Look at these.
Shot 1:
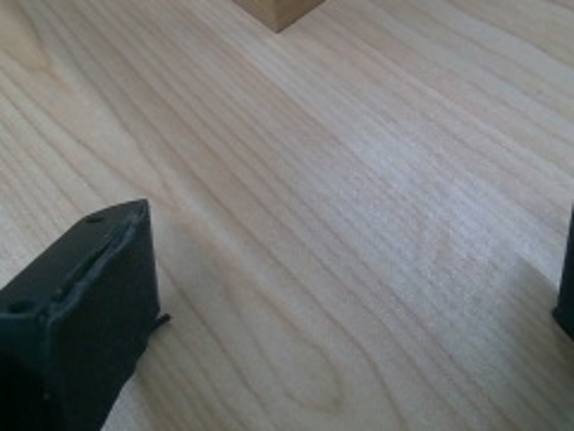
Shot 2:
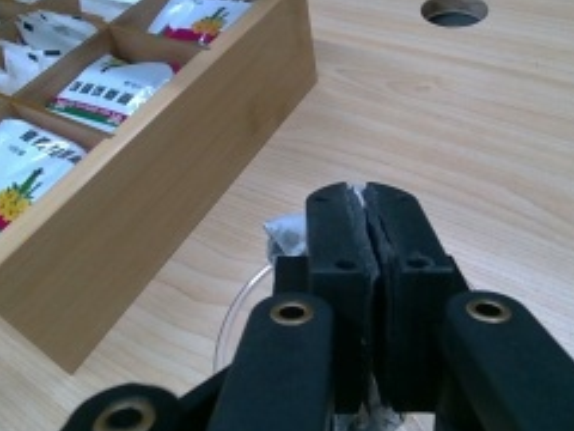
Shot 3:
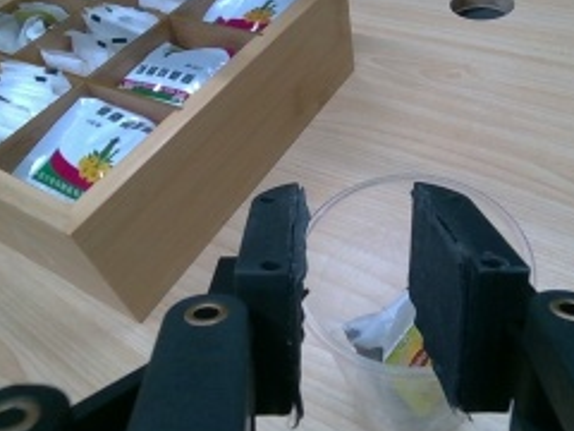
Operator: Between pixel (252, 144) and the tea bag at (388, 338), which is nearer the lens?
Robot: The tea bag at (388, 338).
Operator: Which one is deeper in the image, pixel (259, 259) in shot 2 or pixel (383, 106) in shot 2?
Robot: Pixel (383, 106) in shot 2.
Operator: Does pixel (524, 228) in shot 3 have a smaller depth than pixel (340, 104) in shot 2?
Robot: Yes.
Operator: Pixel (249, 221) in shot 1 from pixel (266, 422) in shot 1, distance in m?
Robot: 0.039 m.
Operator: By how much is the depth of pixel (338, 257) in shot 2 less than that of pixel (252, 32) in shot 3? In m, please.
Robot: 0.205 m.
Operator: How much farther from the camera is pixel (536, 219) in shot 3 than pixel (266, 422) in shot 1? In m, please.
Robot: 0.172 m.
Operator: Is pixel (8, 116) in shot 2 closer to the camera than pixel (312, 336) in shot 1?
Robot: No.
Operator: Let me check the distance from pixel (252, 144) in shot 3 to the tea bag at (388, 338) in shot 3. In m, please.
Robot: 0.146 m.
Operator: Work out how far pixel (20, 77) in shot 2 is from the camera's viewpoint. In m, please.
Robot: 0.280 m.
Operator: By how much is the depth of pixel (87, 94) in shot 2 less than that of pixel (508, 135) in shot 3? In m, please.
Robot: 0.043 m.
